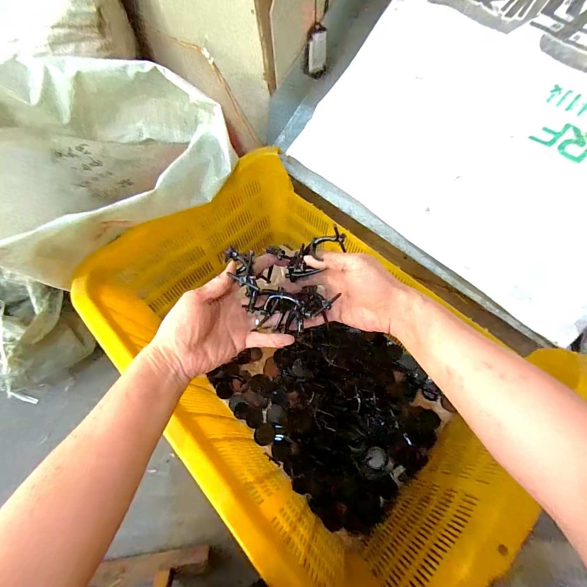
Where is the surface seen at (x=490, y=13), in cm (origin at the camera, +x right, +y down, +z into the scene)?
(30.6, -43.5, 50.4)

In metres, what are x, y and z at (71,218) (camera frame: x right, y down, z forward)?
(-0.268, -0.091, 0.392)

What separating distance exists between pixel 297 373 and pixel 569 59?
657 mm

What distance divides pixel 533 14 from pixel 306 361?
0.661m

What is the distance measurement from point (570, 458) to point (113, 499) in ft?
1.094

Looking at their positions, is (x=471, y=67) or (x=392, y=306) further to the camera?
(x=471, y=67)

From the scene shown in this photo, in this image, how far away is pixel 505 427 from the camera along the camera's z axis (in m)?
0.244

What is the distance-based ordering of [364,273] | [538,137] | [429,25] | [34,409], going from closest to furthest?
[364,273], [538,137], [429,25], [34,409]

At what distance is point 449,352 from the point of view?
0.279 m

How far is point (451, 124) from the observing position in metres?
0.528

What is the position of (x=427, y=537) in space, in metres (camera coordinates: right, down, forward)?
(0.163, 0.297, 0.395)

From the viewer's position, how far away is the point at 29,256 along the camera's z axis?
39.3 centimetres

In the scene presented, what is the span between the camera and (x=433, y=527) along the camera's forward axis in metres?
0.402

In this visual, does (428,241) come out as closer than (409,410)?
Yes

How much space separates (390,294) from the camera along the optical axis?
312 mm

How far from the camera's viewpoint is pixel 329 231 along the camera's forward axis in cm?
64.1

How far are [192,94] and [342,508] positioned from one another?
69.7 centimetres

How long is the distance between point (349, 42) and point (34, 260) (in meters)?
0.612

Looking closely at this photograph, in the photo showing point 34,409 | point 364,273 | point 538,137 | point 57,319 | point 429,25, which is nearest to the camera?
point 364,273

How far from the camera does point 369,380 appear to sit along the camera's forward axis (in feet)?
2.018

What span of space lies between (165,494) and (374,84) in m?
0.832

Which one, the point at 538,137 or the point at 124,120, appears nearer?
the point at 538,137

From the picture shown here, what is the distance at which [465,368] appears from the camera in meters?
0.269
